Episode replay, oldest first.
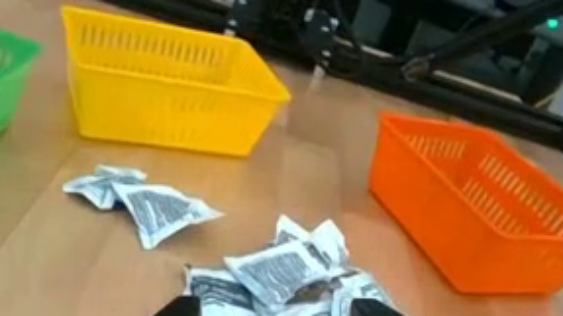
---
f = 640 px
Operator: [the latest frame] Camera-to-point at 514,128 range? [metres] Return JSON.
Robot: {"answer_m": 0.755}
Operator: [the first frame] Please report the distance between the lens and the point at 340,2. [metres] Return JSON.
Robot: {"answer_m": 0.714}
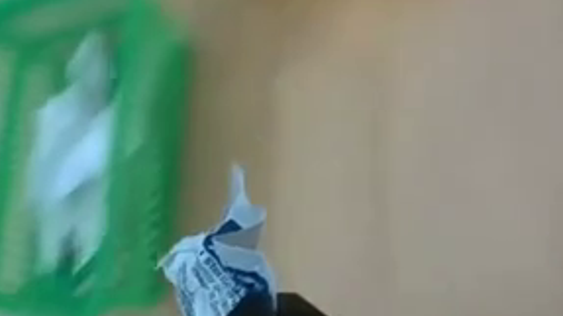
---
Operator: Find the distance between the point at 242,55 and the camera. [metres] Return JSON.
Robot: {"answer_m": 0.293}
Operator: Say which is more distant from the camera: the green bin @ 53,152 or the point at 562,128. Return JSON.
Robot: {"answer": "green bin @ 53,152"}
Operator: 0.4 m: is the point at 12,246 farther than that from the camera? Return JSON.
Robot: {"answer": false}
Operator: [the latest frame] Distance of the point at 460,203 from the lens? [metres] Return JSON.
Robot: {"answer_m": 0.228}
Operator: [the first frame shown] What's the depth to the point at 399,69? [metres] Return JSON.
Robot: {"answer_m": 0.730}
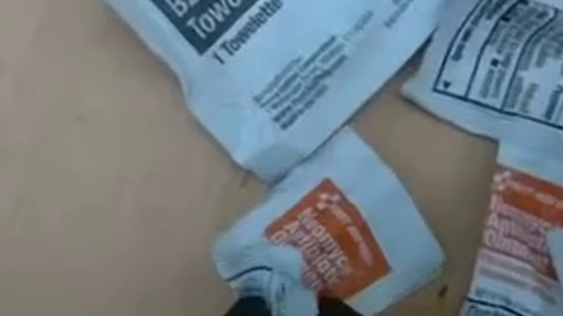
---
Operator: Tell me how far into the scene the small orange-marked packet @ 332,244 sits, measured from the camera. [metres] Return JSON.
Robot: {"answer_m": 0.106}
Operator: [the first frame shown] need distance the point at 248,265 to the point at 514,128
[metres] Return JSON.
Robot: {"answer_m": 0.507}
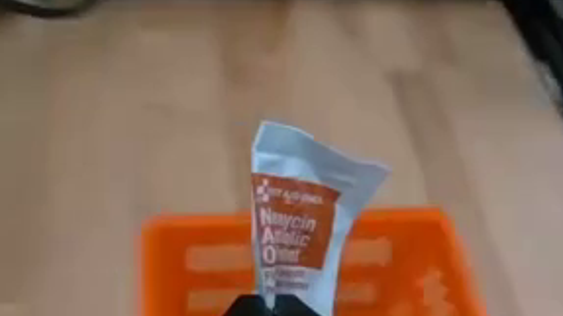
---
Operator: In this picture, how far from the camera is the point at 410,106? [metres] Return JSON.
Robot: {"answer_m": 0.357}
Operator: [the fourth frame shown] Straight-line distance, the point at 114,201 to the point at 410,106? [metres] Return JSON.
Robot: {"answer_m": 0.168}
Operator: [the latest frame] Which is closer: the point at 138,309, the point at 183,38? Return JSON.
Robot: {"answer": "point at 138,309"}
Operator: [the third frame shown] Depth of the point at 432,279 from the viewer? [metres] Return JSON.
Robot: {"answer_m": 0.107}
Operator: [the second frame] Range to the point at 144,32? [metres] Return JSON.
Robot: {"answer_m": 0.266}
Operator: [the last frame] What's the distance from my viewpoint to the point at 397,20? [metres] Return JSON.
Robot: {"answer_m": 0.406}
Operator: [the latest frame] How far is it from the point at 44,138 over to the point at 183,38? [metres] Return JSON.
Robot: {"answer_m": 0.105}
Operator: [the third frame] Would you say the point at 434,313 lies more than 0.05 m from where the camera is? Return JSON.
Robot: {"answer": true}
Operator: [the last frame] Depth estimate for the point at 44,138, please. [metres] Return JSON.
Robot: {"answer_m": 0.307}
